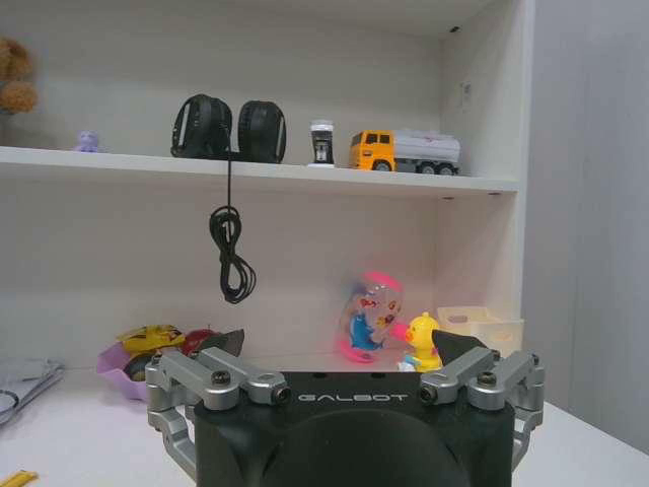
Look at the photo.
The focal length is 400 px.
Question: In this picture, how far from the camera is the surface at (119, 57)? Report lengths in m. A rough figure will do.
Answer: About 0.69 metres from the camera.

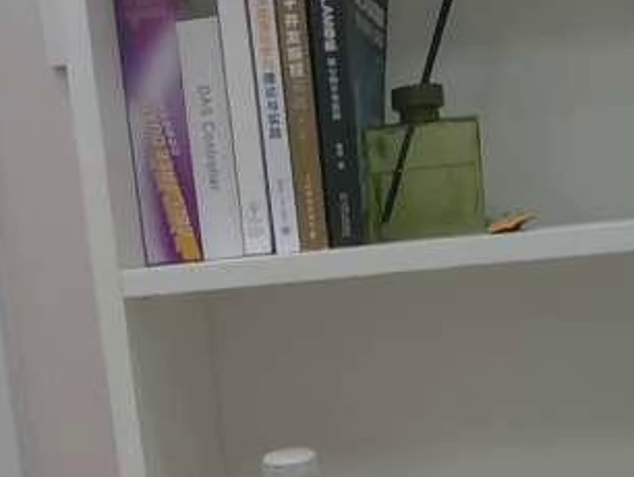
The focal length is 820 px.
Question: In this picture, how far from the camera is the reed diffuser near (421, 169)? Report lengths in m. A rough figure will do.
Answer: About 0.64 metres from the camera.

